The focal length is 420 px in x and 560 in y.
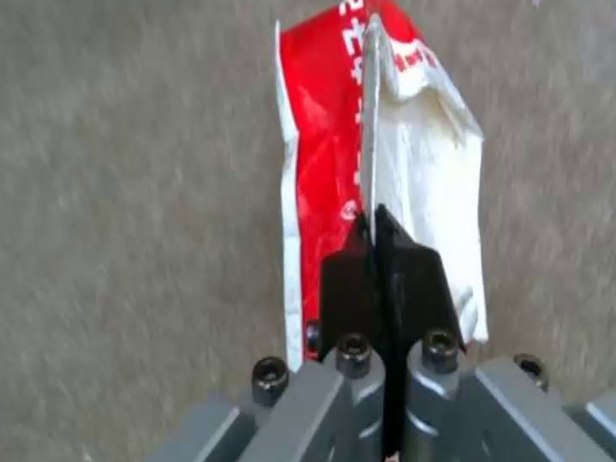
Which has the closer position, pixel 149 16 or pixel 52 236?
pixel 52 236

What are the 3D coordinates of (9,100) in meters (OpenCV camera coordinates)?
(-0.175, -0.057, 0.255)

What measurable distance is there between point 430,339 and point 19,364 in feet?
0.671

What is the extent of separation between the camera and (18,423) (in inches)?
7.79

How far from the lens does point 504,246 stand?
0.244 metres

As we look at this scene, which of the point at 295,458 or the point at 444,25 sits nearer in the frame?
the point at 295,458

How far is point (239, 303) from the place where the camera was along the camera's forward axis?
223mm

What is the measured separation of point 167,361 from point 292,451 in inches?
6.28

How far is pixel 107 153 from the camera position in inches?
9.74

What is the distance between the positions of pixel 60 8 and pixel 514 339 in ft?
1.050

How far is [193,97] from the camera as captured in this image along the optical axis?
26.4 centimetres

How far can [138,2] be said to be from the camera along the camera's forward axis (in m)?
0.286

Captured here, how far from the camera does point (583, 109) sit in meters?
0.281

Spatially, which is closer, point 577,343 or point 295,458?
point 295,458

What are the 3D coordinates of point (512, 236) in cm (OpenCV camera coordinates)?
(12.5, 0.2, 24.6)

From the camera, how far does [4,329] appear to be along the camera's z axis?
21.2 cm

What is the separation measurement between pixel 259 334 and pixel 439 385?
0.464ft
